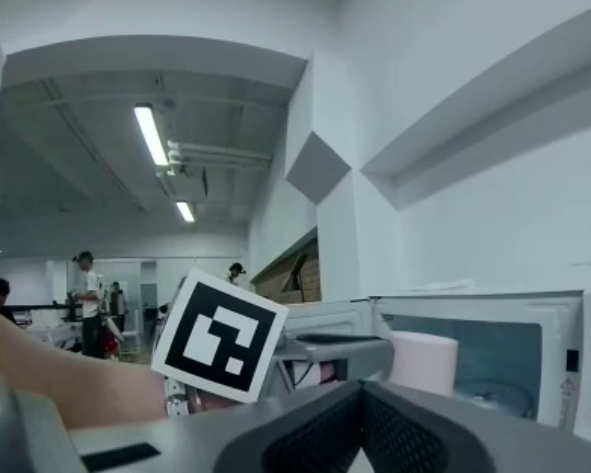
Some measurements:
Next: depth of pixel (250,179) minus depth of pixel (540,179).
~397.4 cm
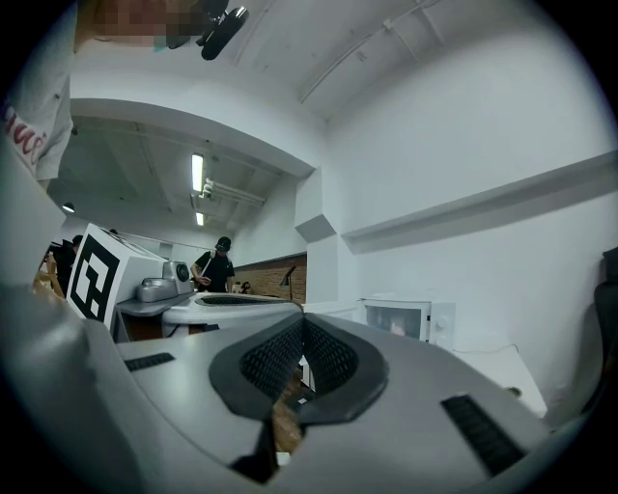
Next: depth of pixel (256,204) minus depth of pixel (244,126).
~233.3 cm
